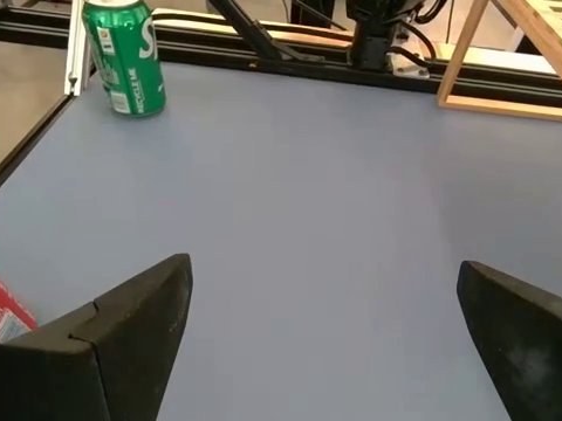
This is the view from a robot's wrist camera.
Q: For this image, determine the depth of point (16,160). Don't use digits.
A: three hundred eighty-six millimetres
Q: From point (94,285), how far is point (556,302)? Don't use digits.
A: three hundred millimetres
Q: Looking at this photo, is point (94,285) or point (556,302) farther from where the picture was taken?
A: point (94,285)
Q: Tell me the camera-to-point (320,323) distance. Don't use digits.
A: two hundred eighty-nine millimetres
